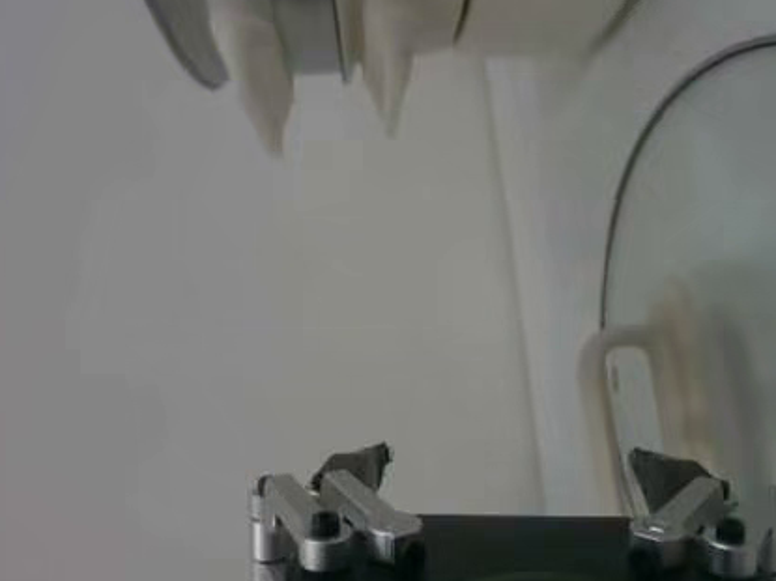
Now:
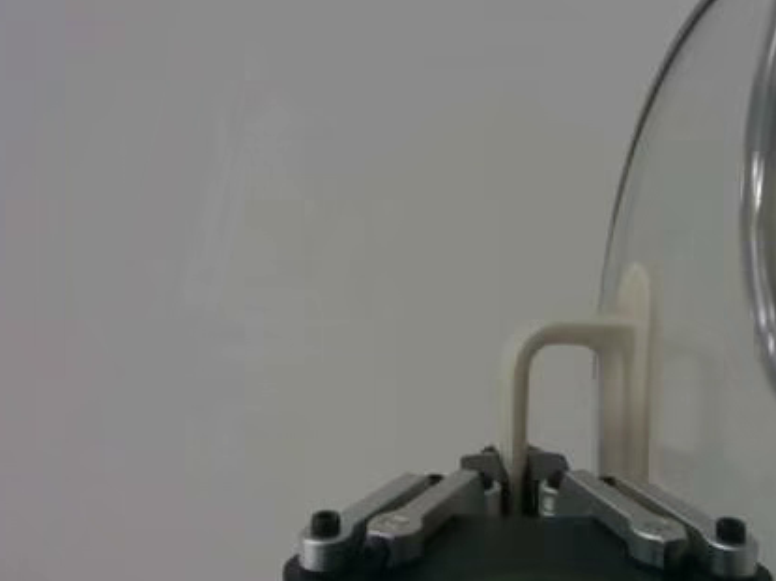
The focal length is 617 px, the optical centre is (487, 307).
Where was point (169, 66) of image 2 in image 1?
out of view
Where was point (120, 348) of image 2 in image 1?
out of view
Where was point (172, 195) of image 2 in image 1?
out of view
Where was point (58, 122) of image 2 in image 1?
out of view
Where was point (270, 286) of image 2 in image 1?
out of view
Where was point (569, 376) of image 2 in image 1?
[195, 201]
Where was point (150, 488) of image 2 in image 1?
out of view
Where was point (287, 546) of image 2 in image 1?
out of view
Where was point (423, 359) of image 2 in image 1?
[49, 213]
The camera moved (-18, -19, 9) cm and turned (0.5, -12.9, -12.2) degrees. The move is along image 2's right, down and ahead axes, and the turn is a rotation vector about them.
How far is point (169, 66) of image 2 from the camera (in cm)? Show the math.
Match in image 1: out of view, so can't triangulate
Depth ~ 53.3 cm
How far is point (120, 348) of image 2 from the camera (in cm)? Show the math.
Match in image 1: out of view, so can't triangulate
Depth ~ 54.4 cm
